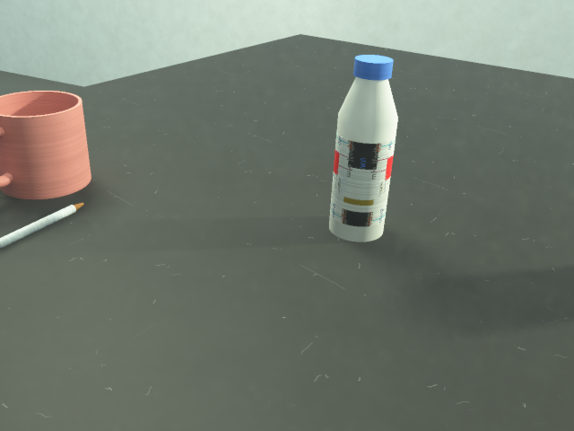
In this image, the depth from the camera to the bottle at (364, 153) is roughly 47.0 centimeters.
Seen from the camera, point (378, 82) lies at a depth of 45.6 centimeters.
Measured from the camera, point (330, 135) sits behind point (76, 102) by 17.0 centimeters.
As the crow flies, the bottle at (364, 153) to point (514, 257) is 15.7 centimeters.
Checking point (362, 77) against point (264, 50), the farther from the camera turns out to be point (264, 50).
